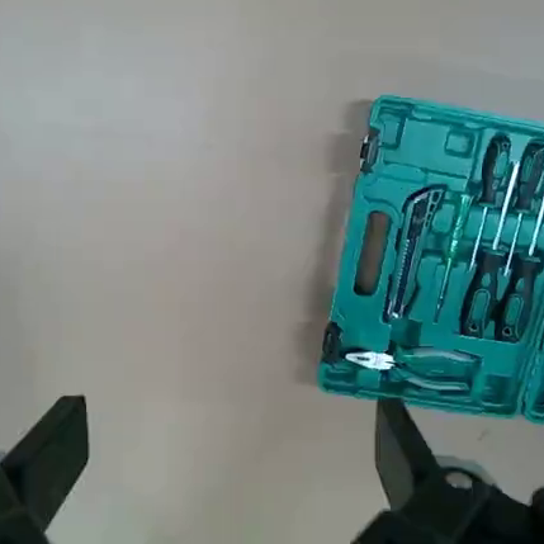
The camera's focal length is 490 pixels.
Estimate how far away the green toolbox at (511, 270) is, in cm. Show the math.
Actual size ≈ 35.4 cm
Edge pixels: (490, 414), (534, 123)
Size in the image = √((534 - 490)² + (414 - 123)²) = 294 px
Distance from the camera = focal length × actual size / size in the image = 490 × 35.4 / 294 = 59.0 cm
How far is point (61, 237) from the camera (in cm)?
59.8
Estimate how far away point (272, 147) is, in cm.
58.0
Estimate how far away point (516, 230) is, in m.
0.570
